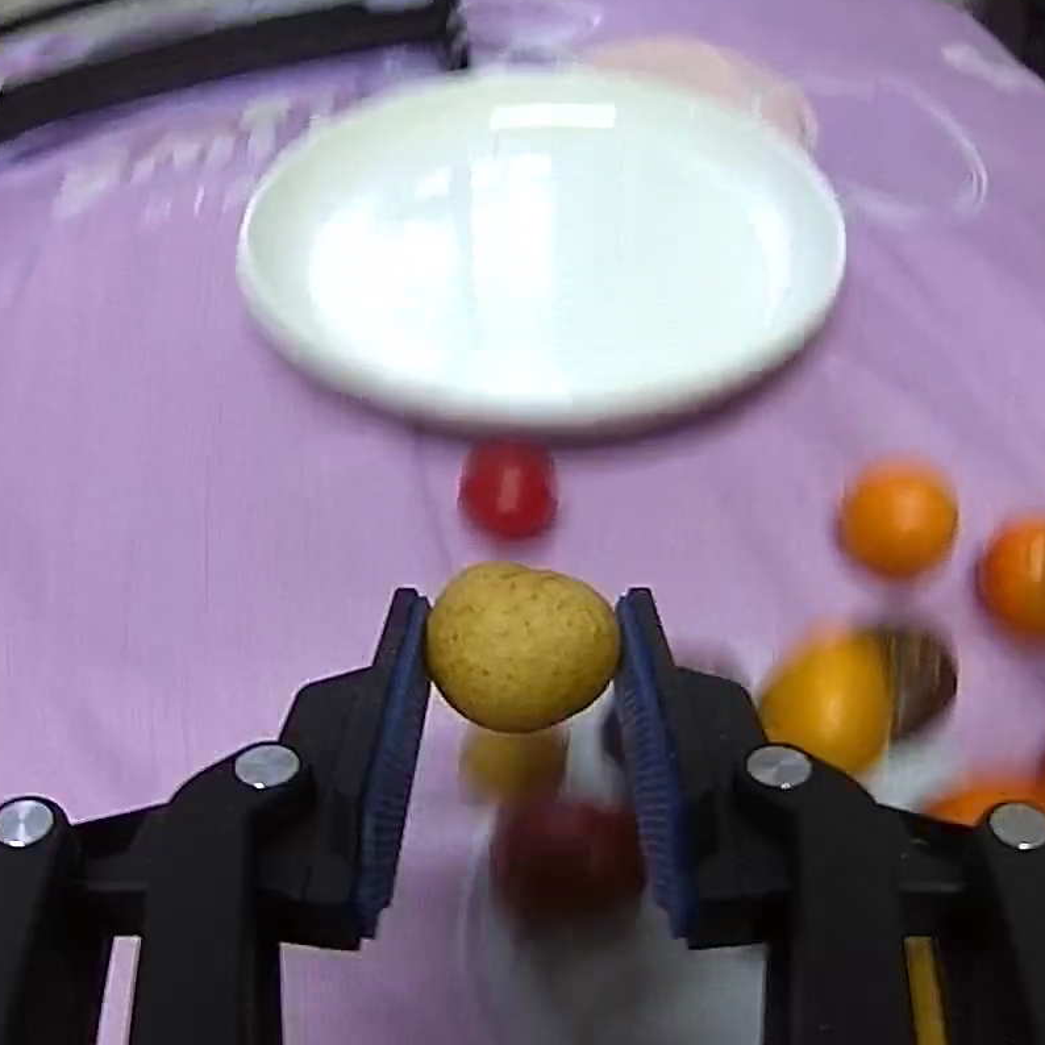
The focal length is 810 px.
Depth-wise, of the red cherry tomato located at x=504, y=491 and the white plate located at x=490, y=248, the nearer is the red cherry tomato.
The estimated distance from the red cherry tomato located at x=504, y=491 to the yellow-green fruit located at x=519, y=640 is 13.6 cm.
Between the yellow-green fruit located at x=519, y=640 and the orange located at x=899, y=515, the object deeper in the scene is the orange.
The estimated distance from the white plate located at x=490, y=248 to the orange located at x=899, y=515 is 21.0 cm.
